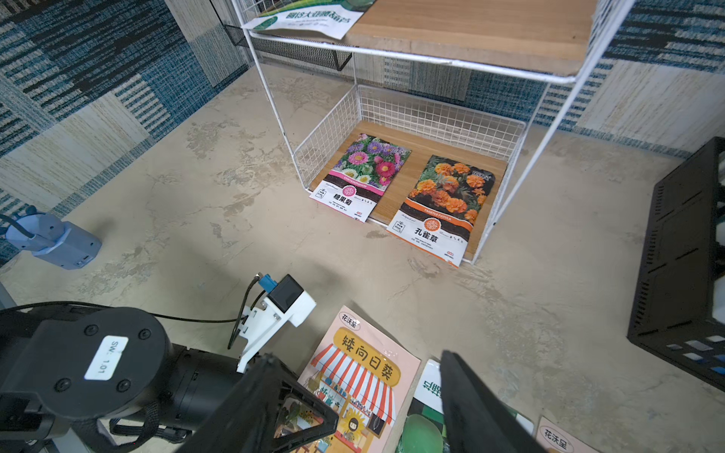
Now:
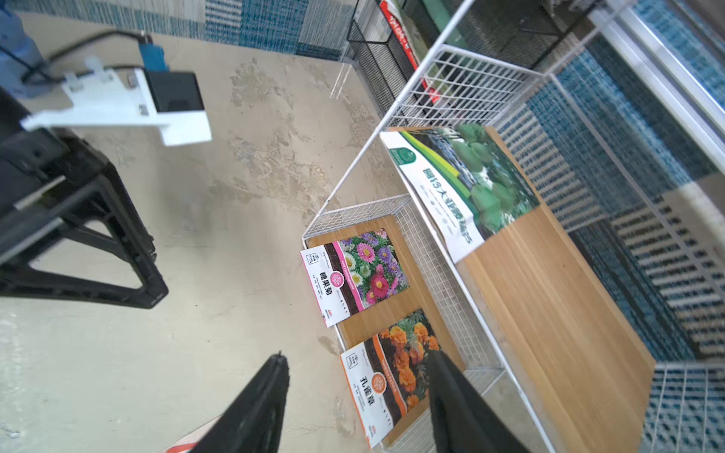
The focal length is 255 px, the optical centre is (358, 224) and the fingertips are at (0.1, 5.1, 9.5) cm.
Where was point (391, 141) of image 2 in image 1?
[252, 25]
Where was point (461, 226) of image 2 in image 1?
[333, 17]
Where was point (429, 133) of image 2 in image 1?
[283, 0]
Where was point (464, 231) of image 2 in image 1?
[339, 18]
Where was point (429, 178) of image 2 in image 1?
[293, 16]
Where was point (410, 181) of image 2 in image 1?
[279, 27]
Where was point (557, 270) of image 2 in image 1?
out of view
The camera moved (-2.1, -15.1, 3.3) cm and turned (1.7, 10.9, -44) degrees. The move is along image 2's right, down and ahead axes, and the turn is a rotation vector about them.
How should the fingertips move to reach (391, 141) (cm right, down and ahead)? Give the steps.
In image 1: (252, 25)
Lens distortion: small
With the camera's turn undone = (252, 25) rotated by (-1.7, -10.9, 44) degrees = (374, -6)
Shift in y = -6 − 141 = -147 px
Pixels from centre = -6 − 224 = -230 px
Depth = (focal length × move down − pixels from centre × move ahead) / shift = (255 × (-15.1) − (-230) × 3.3) / (-147) = (-3850.5 − (-759)) / (-147) = -3091.5 / (-147) = 21.0 cm
Right of the camera ≈ 2.7 cm
Down from the camera ≈ -6.4 cm
Offset = (right, down, depth) − fingertips = (2.7, -6.4, 21.0) − (0.1, 5.1, 9.5) = (2.6, -11.5, 11.5) cm
Between the fingers? no
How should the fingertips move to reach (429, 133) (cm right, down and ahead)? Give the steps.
In image 1: (283, 0)
Lens distortion: small
With the camera's turn undone = (283, 0) rotated by (-1.7, -10.9, 44) degrees = (412, 4)
Shift in y = 4 − 133 = -129 px
Pixels from centre = 4 − 224 = -220 px
Depth = (focal length × move down − pixels from centre × move ahead) / shift = (255 × (-15.1) − (-220) × 3.3) / (-129) = (-3850.5 − (-726)) / (-129) = -3124.5 / (-129) = 24.2 cm
Right of the camera ≈ 6.7 cm
Down from the camera ≈ -8.0 cm
Offset = (right, down, depth) − fingertips = (6.7, -8.0, 24.2) − (0.1, 5.1, 9.5) = (6.6, -13.1, 14.7) cm
Between the fingers? no
